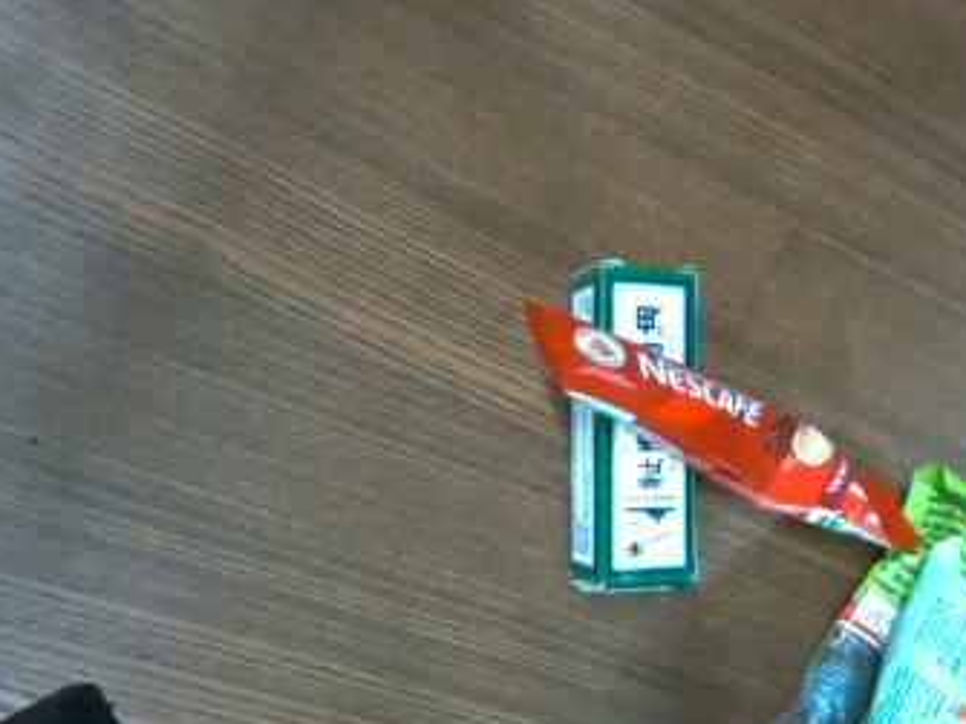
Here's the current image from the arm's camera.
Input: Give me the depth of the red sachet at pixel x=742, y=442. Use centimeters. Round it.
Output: 28 centimeters.
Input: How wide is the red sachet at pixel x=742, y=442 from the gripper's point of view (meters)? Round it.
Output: 0.03 meters.
